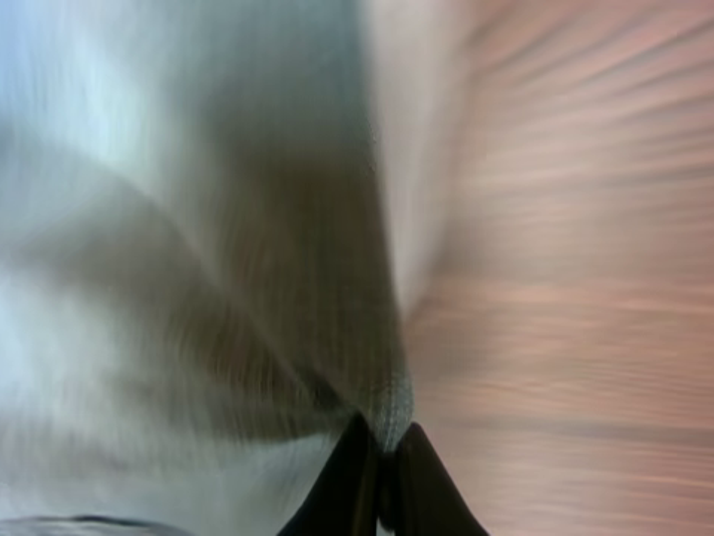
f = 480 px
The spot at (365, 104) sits 0.23 m from the camera.
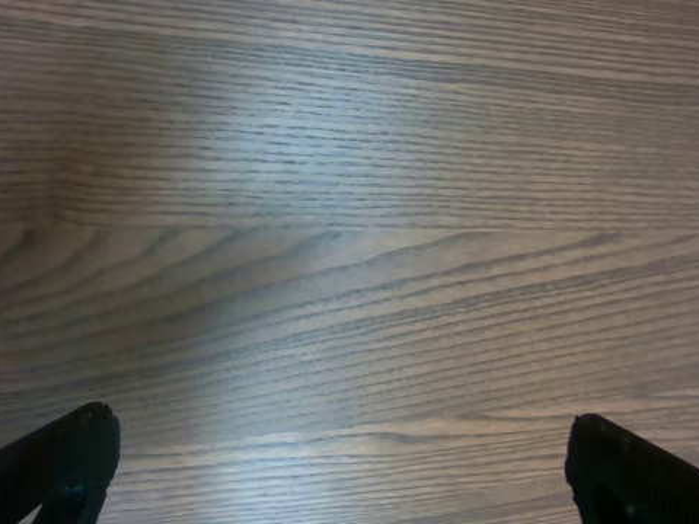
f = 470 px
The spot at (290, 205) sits 0.25 m from the camera.
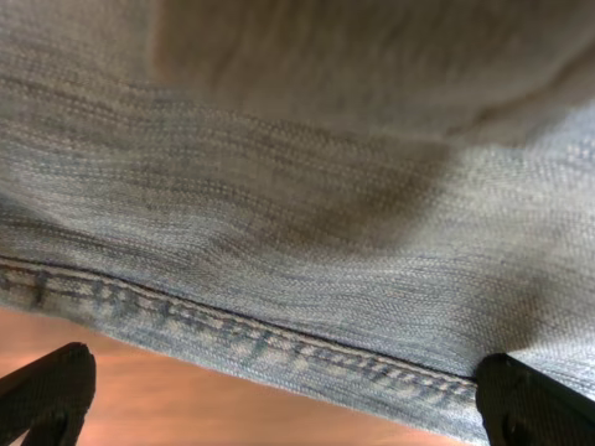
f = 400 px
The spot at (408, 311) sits 0.09 m from the camera.
